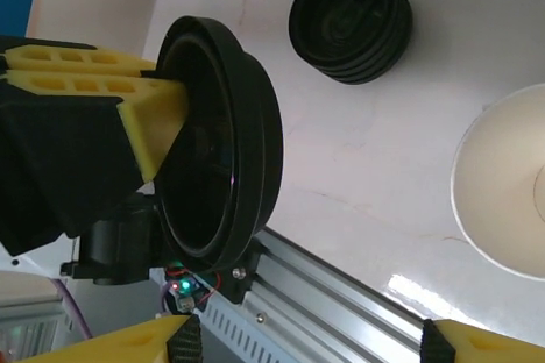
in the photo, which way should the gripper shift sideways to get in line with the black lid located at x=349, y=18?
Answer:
Right
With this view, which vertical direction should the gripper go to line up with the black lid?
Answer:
Up
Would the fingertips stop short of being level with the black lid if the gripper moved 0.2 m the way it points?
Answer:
Yes
